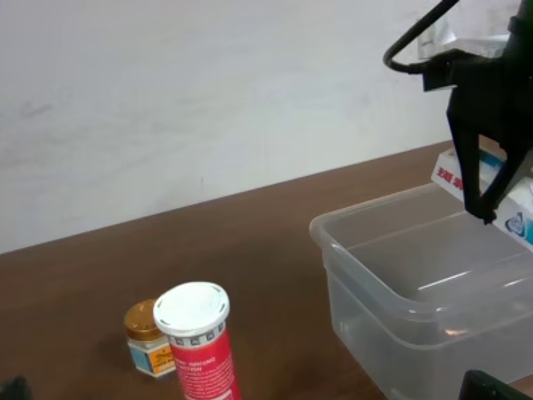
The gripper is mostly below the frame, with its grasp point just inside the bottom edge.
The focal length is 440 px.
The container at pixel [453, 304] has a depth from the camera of 0.24 m.
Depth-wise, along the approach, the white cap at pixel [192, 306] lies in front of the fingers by 0.08 m.
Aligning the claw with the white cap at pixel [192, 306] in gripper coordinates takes 0.02 m left and 0.03 m down.
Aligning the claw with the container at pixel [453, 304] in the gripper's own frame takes 0.11 m right and 0.06 m down.
